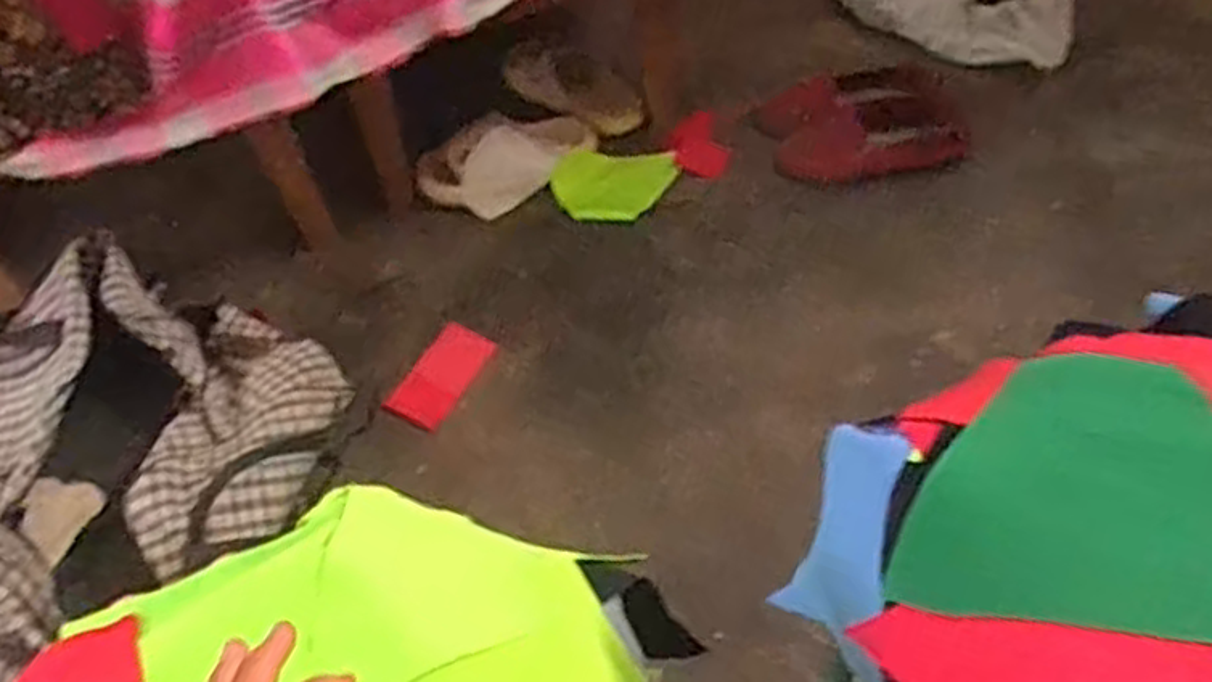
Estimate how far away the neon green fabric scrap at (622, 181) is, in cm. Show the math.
Edge pixels: (549, 179), (675, 182)
True span ≈ 16.0 cm
Span in pixels = sqrt((675 - 549)^2 + (182 - 179)^2) = 126 px
Focal length ≈ 1030 px
Depth = focal length * true span / span in pixels = 1030 * 16.0 / 126 = 130.8 cm
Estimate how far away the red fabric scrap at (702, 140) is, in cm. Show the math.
Edge pixels: (685, 117), (713, 178)
True span ≈ 8.6 cm
Span in pixels = sqrt((713 - 685)^2 + (178 - 117)^2) = 67 px
Depth = focal length * true span / span in pixels = 1030 * 8.6 / 67 = 132.2 cm
